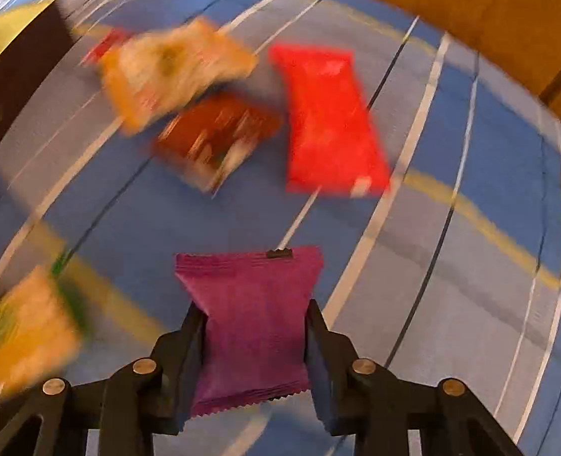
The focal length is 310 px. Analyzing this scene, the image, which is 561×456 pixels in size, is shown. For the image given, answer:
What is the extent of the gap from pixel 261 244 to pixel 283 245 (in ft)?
0.04

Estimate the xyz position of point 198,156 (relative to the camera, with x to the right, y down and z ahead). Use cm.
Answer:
(-4.0, -3.5, 14.4)

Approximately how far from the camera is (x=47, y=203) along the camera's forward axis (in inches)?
5.97

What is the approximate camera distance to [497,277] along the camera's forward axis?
0.538 ft

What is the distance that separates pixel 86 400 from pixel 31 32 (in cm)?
26.6

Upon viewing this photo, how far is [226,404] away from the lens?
9.9 centimetres

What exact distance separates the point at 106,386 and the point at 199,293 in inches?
1.75

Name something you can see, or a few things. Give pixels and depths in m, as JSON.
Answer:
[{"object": "purple snack pouch", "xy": [251, 321], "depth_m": 0.098}, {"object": "pale orange-edged bag", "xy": [170, 71], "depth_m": 0.157}, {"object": "red pack", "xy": [328, 125], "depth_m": 0.176}, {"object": "brown pack", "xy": [216, 136], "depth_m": 0.149}]

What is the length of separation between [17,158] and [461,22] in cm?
45.6

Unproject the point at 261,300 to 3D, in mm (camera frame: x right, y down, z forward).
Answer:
(-6, 24, 101)

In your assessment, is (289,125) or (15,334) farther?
(289,125)

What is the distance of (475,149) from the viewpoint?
19.7 cm

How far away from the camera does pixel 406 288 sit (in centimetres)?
15.7

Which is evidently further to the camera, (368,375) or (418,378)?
(418,378)

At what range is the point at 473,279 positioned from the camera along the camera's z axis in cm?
16.2

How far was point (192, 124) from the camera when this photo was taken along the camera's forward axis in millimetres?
146

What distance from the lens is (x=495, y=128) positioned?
8.25 inches

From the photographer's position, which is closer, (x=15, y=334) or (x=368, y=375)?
(x=368, y=375)
